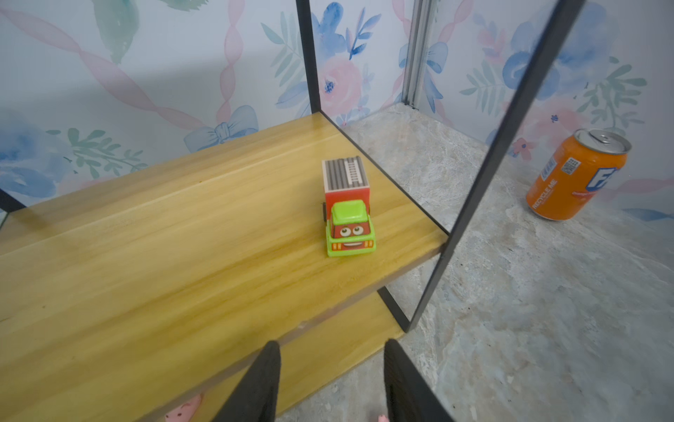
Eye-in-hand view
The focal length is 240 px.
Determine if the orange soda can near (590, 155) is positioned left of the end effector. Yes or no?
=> No
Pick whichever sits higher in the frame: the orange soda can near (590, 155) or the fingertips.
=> In the frame, the orange soda can near (590, 155) appears higher than the fingertips.
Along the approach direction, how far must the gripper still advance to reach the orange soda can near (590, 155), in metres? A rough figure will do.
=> The approach-axis offset between the TCP and the orange soda can near (590, 155) is 0.23 metres.
